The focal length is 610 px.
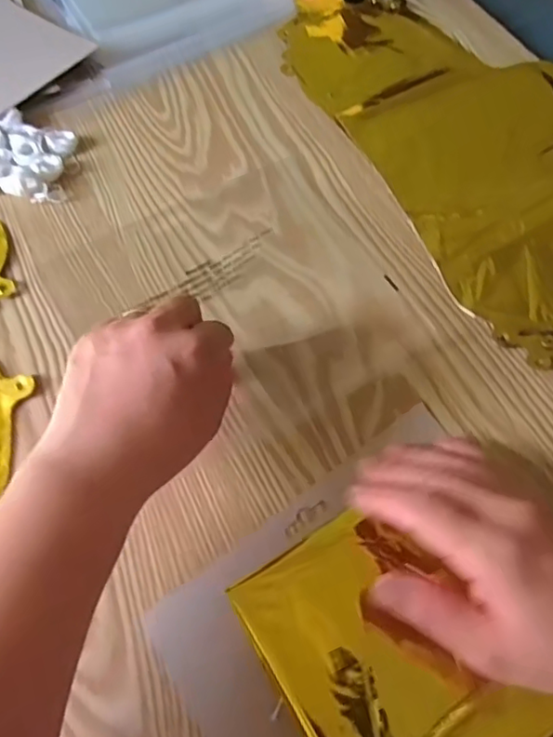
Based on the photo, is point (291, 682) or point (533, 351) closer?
point (291, 682)

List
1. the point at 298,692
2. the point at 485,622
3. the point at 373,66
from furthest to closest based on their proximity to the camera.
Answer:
the point at 373,66 → the point at 298,692 → the point at 485,622

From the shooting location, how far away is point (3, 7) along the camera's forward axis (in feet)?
1.821

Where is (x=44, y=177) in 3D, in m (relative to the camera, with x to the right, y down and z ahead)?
(-0.172, -0.143, 0.459)

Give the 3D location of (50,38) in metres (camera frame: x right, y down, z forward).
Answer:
(-0.200, -0.293, 0.535)

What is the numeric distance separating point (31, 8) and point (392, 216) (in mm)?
402

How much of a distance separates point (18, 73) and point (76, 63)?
0.158ft

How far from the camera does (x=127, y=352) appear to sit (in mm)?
293

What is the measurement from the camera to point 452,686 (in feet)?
0.975

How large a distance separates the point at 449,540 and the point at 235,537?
4.83 inches

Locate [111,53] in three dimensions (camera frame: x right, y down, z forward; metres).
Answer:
(-0.145, -0.278, 0.528)

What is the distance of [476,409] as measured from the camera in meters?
0.369

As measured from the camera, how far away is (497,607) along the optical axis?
26.2cm

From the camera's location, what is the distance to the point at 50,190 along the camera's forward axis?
0.459 m

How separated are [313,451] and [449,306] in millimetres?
135

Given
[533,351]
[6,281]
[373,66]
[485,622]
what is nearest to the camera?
[485,622]

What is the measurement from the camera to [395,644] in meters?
0.307

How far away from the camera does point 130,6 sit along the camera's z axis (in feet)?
1.866

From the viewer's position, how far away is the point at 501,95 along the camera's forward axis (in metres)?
0.493

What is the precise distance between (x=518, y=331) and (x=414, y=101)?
0.772ft

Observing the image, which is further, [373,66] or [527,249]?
[373,66]

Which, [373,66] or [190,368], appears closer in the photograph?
[190,368]

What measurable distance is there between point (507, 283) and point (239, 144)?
23.7 centimetres
